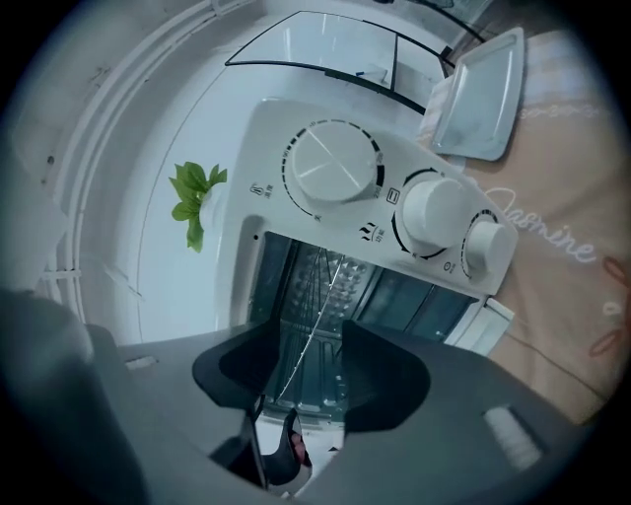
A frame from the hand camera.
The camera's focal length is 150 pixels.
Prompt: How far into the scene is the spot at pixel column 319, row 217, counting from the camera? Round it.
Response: approximately 8 cm

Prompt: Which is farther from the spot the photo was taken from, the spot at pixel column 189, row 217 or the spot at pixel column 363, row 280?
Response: the spot at pixel column 363, row 280

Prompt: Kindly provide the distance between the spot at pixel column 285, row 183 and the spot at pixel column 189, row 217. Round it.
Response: approximately 11 cm

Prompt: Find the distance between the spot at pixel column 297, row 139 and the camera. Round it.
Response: approximately 7 cm

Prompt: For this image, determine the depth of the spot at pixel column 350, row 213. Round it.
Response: approximately 8 cm

